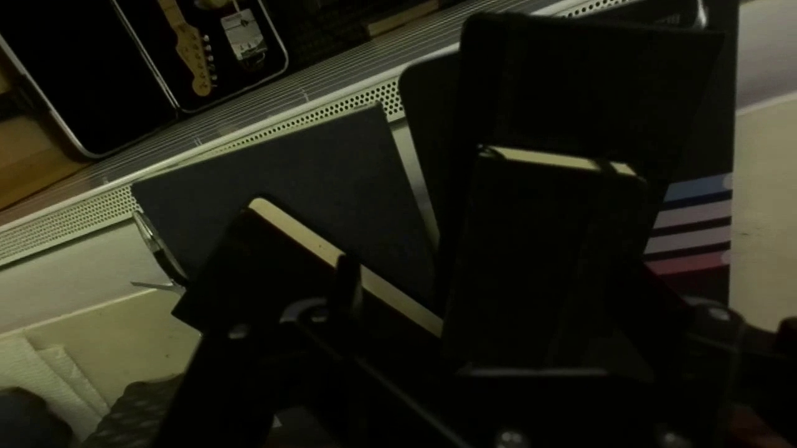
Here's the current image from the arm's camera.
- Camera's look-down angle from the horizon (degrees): 61°
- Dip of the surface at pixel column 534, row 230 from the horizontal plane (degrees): 3°
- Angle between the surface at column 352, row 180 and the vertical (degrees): 84°
